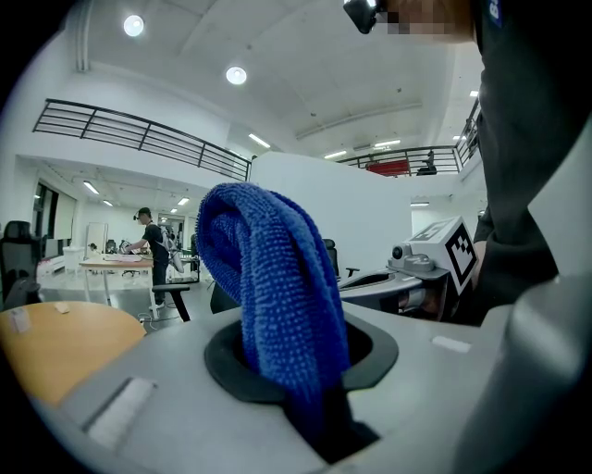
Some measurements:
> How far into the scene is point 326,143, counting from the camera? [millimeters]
6172 mm, roughly.
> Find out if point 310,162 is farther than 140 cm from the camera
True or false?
true
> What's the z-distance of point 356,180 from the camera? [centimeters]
Depth: 227.1 cm.
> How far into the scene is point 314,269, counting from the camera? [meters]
That's 0.070 m.
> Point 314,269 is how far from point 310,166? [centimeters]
It's about 316.2 cm.
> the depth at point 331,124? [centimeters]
479.0 cm.
